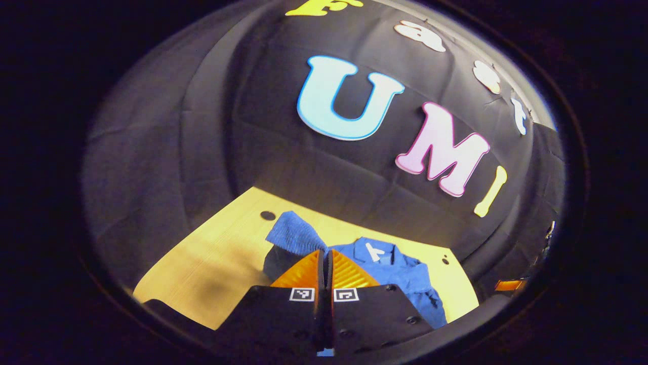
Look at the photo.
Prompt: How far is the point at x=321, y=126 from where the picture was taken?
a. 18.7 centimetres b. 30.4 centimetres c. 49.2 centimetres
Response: c

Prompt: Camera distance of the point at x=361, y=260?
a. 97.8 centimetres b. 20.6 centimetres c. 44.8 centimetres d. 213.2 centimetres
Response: c

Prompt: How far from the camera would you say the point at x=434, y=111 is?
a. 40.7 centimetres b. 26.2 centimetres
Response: a

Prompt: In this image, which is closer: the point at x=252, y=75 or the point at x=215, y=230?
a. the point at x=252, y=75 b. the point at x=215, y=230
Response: b

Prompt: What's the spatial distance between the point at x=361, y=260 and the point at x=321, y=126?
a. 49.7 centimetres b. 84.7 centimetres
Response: a

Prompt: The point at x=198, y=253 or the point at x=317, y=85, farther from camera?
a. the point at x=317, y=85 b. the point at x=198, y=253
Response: a

